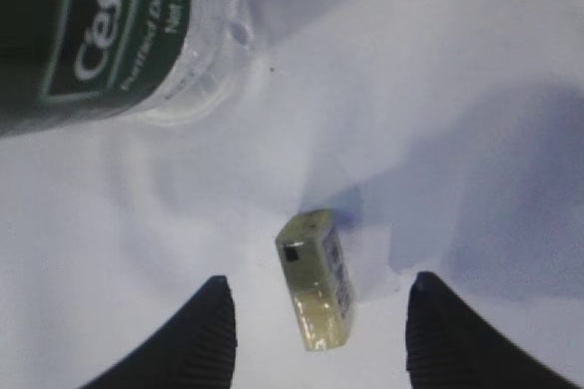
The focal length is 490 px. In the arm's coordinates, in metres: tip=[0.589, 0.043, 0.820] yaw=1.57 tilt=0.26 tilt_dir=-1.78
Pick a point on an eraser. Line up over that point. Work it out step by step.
Eraser: at (316, 280)
Spot straight below the gripper: (321, 276)
Offset right in the image: about -0.001 m
Offset up in the image: about -0.001 m
Image right, in the arm's axes = (cos(yaw), sin(yaw)) = (cos(1.57), sin(1.57)) = (0.001, 1.000)
Image up, in the arm's axes = (-sin(yaw), cos(yaw)) = (-1.000, 0.001)
Move = offset right * image right + offset up * image up = -0.001 * (0.001, 1.000) + (-0.001) * (-1.000, 0.001) = (0.001, -0.001) m
Goal = tip + move = (0.589, 0.043) + (0.001, -0.001) = (0.590, 0.042) m
Distance to move = sqrt(0.001^2 + (-0.001)^2) = 0.001 m
Lined up before moving (within 0.02 m)? 0.001 < 0.02, so yes
